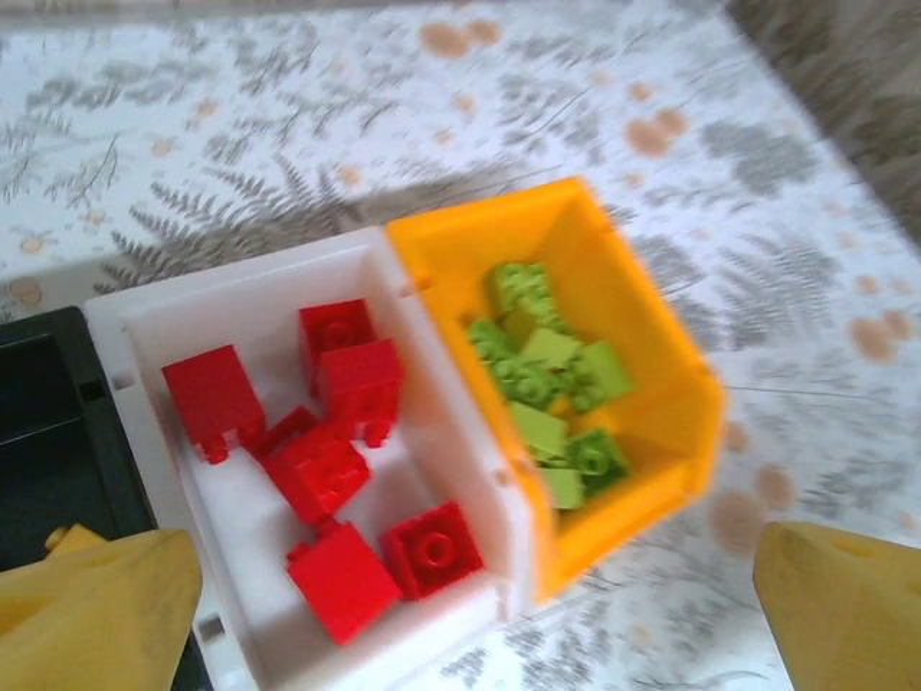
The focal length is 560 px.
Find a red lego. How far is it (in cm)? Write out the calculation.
Pixel: (209, 385)
Endpoints: (195, 356), (235, 445)
Size in the image = sqrt((235 - 195)**2 + (445 - 356)**2) = 98 px
Actual size ~ 4.4 cm
Depth = focal length * actual size / size in the image = 560 * 4.4 / 98 = 25.1 cm
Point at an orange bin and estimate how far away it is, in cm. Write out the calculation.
Pixel: (667, 423)
Endpoints: (508, 195), (643, 529)
Size in the image = sqrt((643 - 508)**2 + (529 - 195)**2) = 360 px
Actual size ~ 18.0 cm
Depth = focal length * actual size / size in the image = 560 * 18.0 / 360 = 28.0 cm
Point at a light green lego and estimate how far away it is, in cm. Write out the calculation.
Pixel: (564, 481)
Endpoints: (561, 468), (561, 508)
Size in the image = 508 - 468 = 40 px
Actual size ~ 1.9 cm
Depth = focal length * actual size / size in the image = 560 * 1.9 / 40 = 26.6 cm
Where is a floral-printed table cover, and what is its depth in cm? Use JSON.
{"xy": [167, 150], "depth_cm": 32.7}
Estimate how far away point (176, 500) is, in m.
0.18
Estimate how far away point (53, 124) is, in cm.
31.3
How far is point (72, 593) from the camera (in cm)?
7.0
